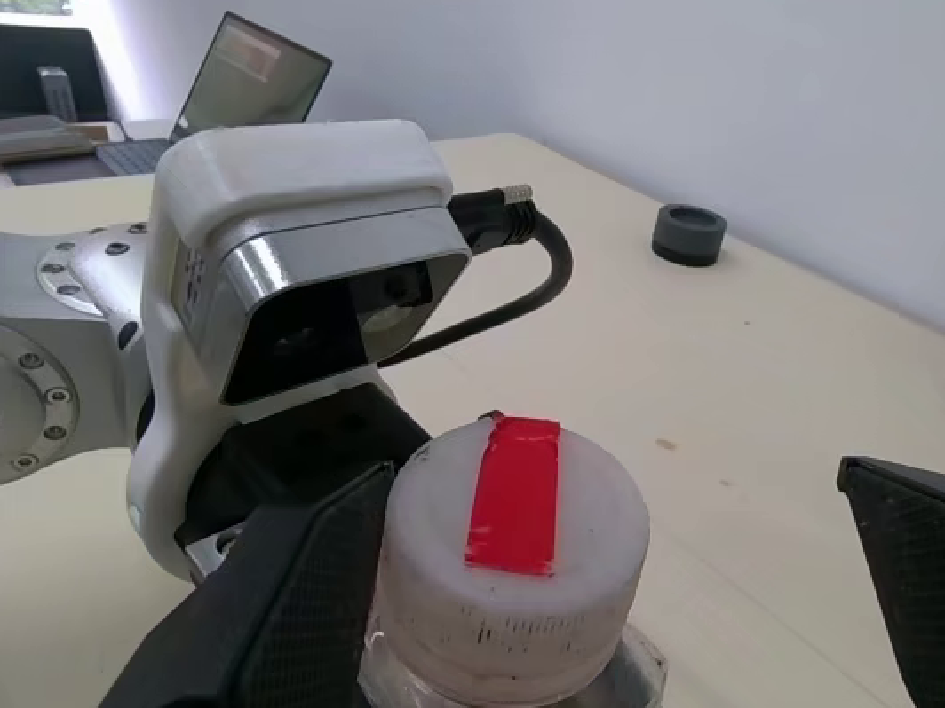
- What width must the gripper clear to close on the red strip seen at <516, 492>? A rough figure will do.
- I'd estimate 12 millimetres.
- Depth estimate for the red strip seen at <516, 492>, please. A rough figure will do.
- It's 103 millimetres away.
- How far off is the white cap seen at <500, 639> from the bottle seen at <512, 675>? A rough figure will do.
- Somewhere around 8 millimetres.
